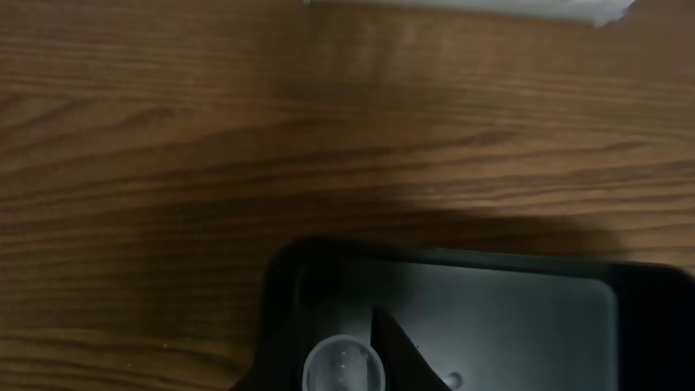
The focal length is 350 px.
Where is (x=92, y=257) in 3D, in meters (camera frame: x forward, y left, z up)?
(0.185, 0.132, -0.033)

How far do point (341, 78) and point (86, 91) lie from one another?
0.146 metres

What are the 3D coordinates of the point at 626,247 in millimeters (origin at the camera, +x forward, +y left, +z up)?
(191, -156, -28)

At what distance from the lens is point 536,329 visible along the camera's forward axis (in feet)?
0.594

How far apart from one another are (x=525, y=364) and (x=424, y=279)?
0.067 metres

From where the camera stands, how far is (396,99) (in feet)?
0.660

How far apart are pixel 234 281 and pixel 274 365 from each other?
126 millimetres

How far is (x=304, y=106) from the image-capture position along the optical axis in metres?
0.199

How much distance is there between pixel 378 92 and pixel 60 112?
0.181 metres

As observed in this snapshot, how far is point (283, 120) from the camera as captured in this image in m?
0.198

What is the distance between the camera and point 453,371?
0.178 meters

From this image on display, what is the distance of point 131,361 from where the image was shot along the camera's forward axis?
0.178 m

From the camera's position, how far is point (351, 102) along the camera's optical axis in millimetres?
200

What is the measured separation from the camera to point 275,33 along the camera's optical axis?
206mm

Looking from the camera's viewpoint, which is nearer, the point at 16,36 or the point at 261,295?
the point at 261,295
